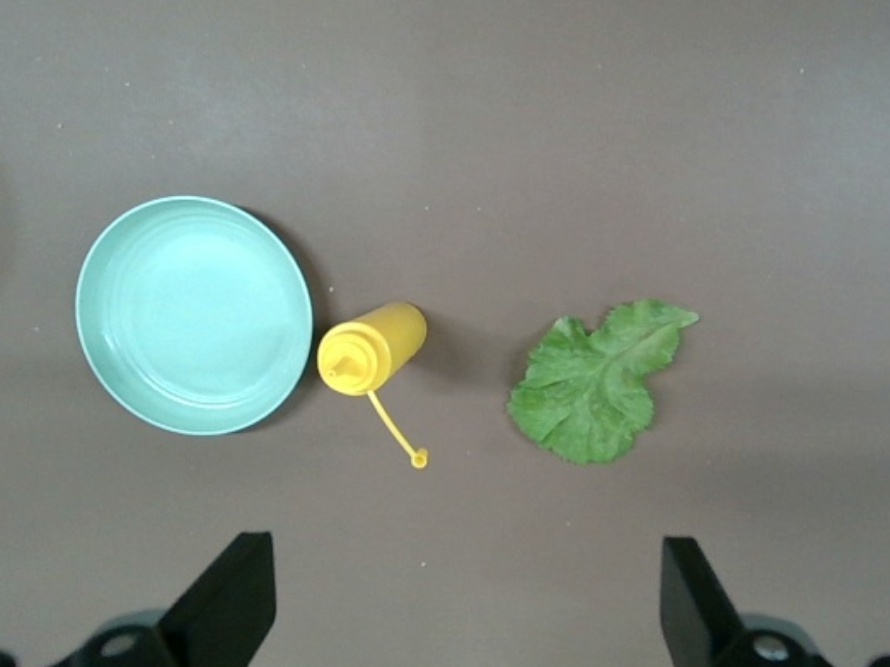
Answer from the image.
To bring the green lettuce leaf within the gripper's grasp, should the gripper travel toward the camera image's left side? no
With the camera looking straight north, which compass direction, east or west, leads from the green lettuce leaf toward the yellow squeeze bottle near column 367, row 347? west
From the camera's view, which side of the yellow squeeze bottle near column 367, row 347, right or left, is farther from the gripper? left
